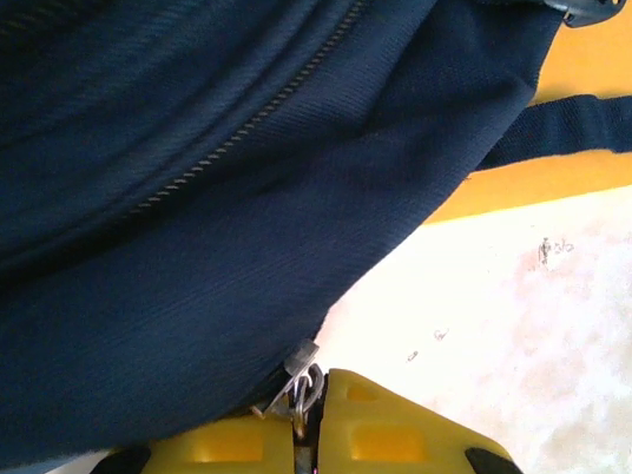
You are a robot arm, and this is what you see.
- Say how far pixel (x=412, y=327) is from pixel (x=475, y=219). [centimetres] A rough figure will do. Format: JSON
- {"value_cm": 5}
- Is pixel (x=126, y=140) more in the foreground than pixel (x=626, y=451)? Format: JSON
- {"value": true}
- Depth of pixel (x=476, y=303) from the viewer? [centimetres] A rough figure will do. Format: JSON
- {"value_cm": 20}
